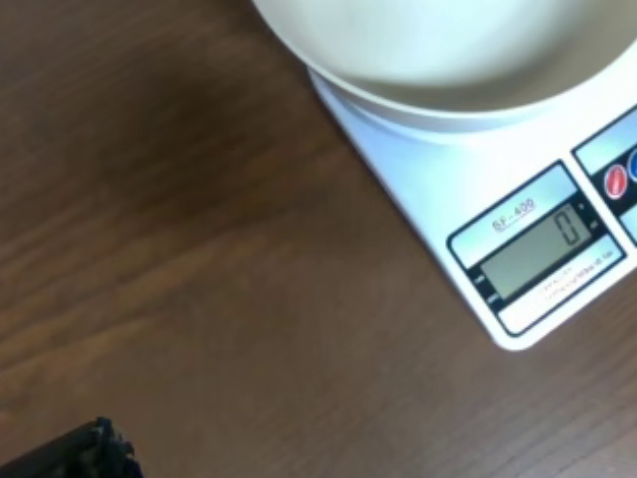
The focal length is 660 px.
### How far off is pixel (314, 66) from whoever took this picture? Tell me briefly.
From the viewpoint of this photo, pixel (314, 66) is 0.228 metres away.

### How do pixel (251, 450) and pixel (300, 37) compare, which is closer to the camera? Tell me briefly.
Checking pixel (251, 450) against pixel (300, 37), the one with less depth is pixel (300, 37).

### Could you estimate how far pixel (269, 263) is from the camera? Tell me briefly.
Seen from the camera, pixel (269, 263) lies at a depth of 0.323 metres.

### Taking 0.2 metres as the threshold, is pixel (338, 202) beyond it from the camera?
Yes

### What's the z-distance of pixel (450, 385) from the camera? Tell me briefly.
Pixel (450, 385) sits 0.301 metres from the camera.

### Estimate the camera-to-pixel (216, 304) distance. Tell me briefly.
Pixel (216, 304) appears at a camera distance of 0.323 metres.

